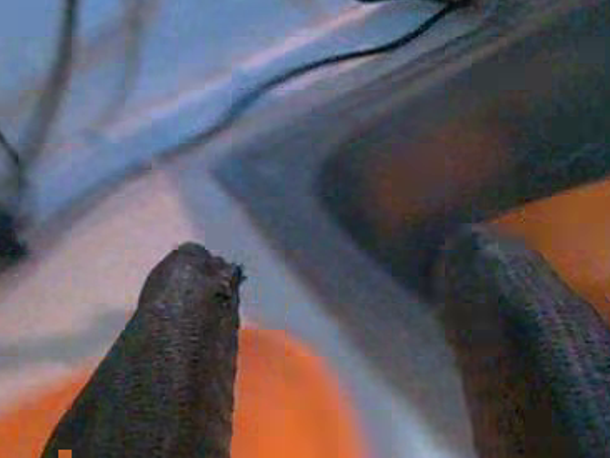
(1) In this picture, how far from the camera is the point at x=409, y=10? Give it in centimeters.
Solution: 54.4 centimeters.
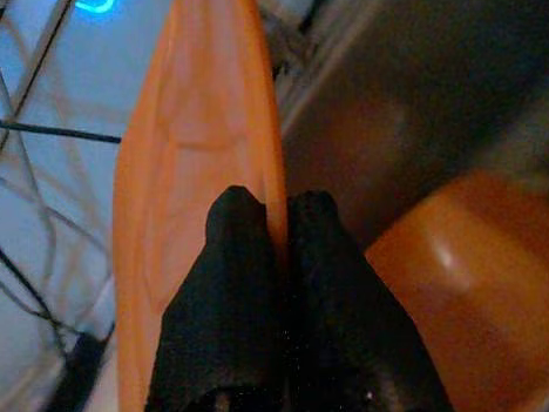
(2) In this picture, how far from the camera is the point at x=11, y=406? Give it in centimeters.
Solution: 59.2 centimeters.
